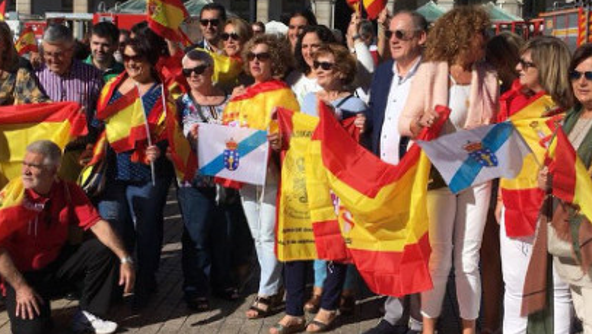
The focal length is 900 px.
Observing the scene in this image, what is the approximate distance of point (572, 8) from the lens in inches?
978

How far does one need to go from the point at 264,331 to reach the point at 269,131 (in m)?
1.34

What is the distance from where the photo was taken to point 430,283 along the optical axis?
5.11 metres

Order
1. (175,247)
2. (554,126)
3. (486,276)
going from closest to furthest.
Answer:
(554,126) → (486,276) → (175,247)

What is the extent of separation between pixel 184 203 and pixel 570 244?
310 cm

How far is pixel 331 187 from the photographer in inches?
217

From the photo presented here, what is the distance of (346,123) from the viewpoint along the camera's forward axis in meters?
5.95

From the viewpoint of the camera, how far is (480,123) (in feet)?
17.1

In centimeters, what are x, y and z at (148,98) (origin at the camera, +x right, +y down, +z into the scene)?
(-106, -49, 648)

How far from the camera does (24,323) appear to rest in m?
5.63

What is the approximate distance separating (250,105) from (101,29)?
73.8 inches

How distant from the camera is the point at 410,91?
17.2 ft

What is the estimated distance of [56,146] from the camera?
583cm

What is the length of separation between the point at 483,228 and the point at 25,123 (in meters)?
3.39

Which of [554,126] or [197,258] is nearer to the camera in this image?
[554,126]

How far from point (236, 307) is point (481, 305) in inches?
69.9

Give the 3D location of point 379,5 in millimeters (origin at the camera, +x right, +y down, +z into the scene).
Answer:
(710, -1369, 7614)

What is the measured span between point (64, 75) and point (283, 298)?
2342 mm

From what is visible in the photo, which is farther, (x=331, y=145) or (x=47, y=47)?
(x=47, y=47)

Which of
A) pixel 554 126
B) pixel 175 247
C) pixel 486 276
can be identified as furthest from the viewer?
pixel 175 247

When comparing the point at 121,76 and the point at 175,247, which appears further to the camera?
the point at 175,247

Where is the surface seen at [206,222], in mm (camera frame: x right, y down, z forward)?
(-653, 404, 6617)

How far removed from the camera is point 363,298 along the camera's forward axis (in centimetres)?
702
